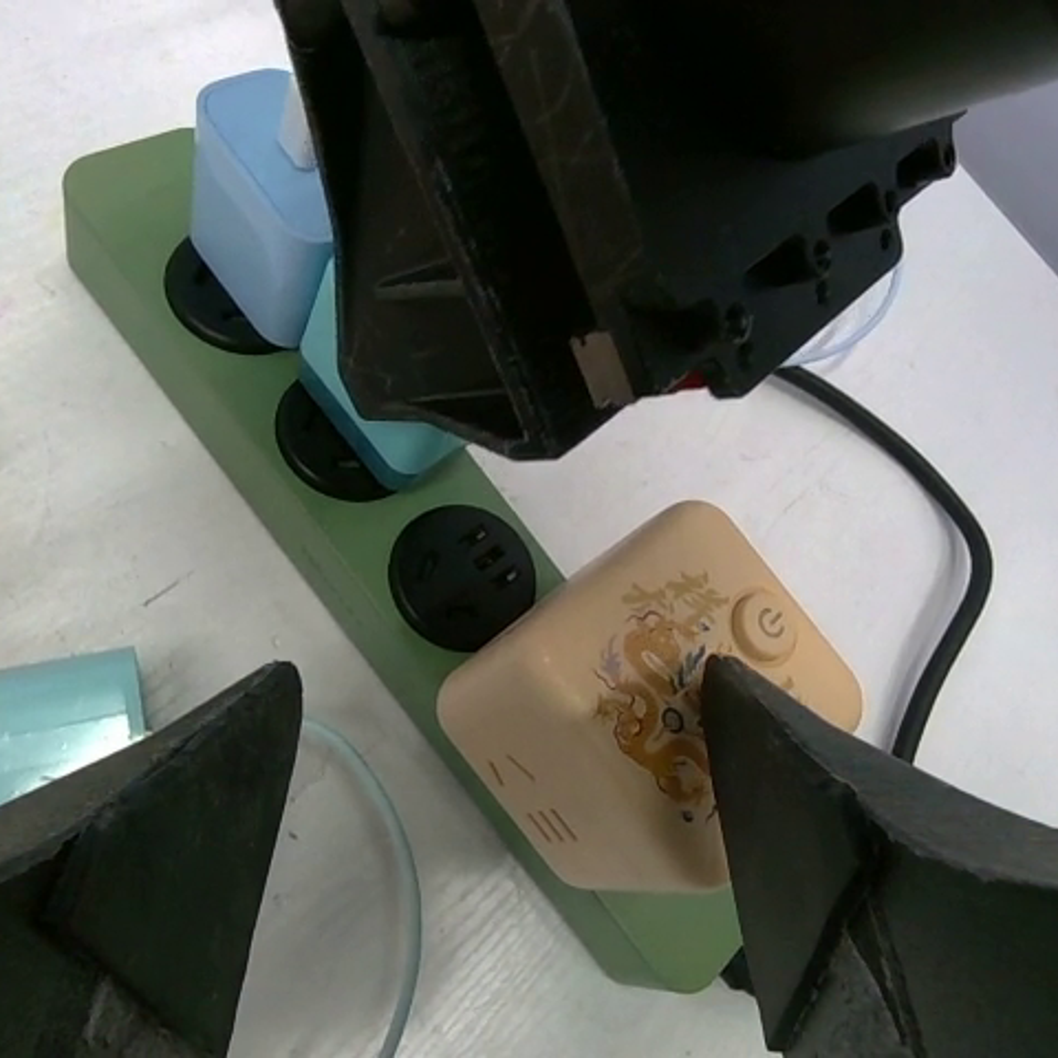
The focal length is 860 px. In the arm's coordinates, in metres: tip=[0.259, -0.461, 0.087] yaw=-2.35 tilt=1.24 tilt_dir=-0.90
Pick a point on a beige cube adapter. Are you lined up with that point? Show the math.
Beige cube adapter: pixel (571, 715)
Spot straight below the gripper: (502, 678)
Offset right in the picture ≈ 0.007 m
Offset up in the picture ≈ -0.009 m
Picture right, in the arm's axes = (cos(yaw), sin(yaw)) = (cos(-2.35), sin(-2.35)) = (-0.703, -0.711)
Picture up, in the arm's axes = (-sin(yaw), cos(yaw)) = (0.711, -0.703)
Move = offset right × picture right + offset up × picture up = 0.007 × (-0.703, -0.711) + (-0.009) × (0.711, -0.703) = (-0.011, 0.001) m
Target = tip + move = (0.259, -0.461) + (-0.011, 0.001) = (0.248, -0.460) m
Distance to move = √((-0.011)² + 0.001²) = 0.011 m
Lined up (within 0.02 m)? 0.011 < 0.02, so yes
